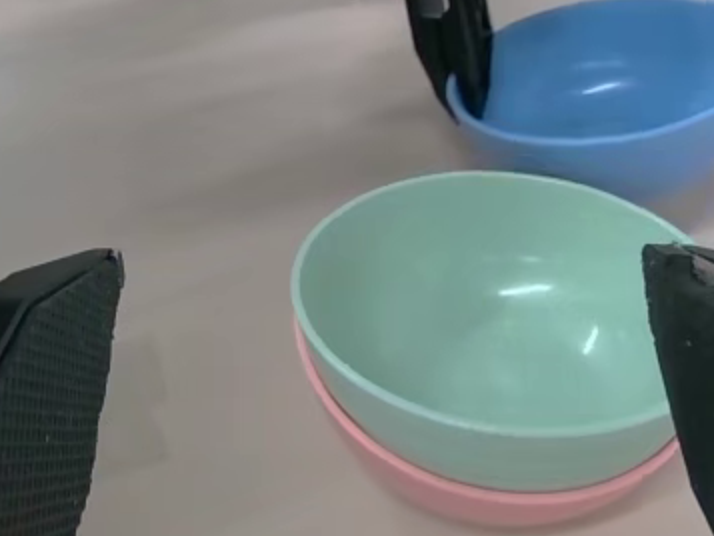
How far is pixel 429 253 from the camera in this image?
0.302 meters

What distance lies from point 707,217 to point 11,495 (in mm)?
366

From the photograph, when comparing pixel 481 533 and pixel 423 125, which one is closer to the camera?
pixel 481 533

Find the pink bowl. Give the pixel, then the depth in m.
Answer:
(499,511), 0.232 m

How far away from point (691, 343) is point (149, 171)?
0.337m

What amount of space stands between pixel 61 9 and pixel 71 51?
0.182 ft

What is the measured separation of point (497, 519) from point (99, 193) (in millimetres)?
243

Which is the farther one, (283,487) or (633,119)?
(633,119)

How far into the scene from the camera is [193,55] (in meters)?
0.459

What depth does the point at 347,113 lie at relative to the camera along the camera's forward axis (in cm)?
42.2

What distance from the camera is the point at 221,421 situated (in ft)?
0.986

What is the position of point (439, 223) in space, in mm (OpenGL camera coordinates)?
(31, 17, -298)

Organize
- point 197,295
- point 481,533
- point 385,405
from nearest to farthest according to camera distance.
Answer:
point 385,405
point 481,533
point 197,295

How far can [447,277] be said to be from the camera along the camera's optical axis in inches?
12.10

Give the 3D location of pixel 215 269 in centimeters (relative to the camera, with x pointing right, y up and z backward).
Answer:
(-6.3, 0.0, -34.9)

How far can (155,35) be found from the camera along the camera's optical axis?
0.475m

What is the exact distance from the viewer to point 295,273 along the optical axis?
0.249 metres

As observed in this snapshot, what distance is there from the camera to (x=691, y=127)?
0.308 metres
